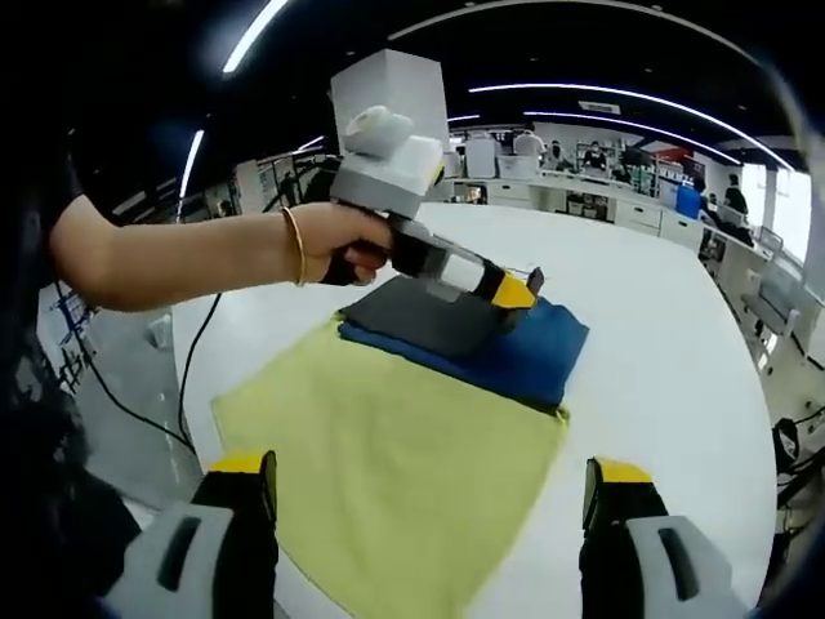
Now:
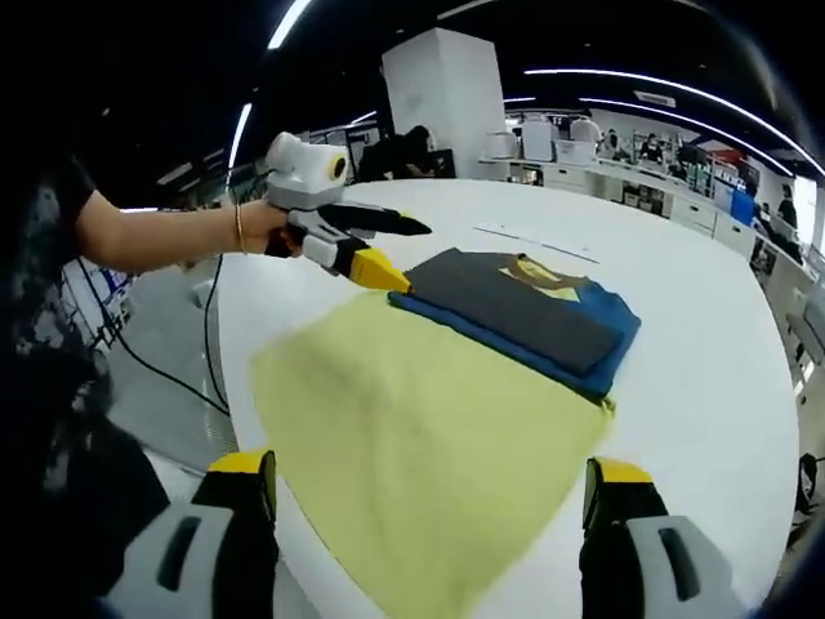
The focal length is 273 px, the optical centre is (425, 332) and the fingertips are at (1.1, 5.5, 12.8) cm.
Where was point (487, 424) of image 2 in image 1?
[446, 447]
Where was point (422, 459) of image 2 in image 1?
[389, 483]
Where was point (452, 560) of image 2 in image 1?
[430, 578]
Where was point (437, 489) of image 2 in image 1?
[406, 511]
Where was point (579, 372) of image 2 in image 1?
[530, 385]
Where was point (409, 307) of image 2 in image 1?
[359, 339]
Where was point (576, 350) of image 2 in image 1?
[526, 364]
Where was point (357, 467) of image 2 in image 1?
[328, 496]
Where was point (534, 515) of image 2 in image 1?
[502, 529]
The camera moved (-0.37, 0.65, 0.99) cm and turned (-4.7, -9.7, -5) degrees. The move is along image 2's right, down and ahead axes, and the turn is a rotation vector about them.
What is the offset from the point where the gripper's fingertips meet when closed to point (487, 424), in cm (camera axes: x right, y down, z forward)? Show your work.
Match in image 1: (446, 447)
Lens distortion: small
Corrected for the turn = (446, 447) rotated by (4.7, 9.7, 5) degrees = (483, 427)
Disparity in x = 483 - 487 = -4 px, too small to triangulate
Depth by eye: about 21.1 cm
Right of the camera: about 5.1 cm
Down from the camera: about 7.6 cm
From the fingertips = (right, down, depth) - fingertips = (5.1, 7.6, 21.1) - (1.1, 5.5, 12.8) = (4.0, 2.1, 8.3) cm
Between the fingers? no
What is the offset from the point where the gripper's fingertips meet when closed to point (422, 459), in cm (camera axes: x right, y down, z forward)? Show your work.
Match in image 1: (389, 483)
Lens distortion: too large to triangulate
Depth by eye: about 19.5 cm
Right of the camera: about -0.3 cm
Down from the camera: about 9.9 cm
From the fingertips = (right, down, depth) - fingertips = (-0.3, 9.9, 19.5) - (1.1, 5.5, 12.8) = (-1.4, 4.4, 6.7) cm
Between the fingers? no
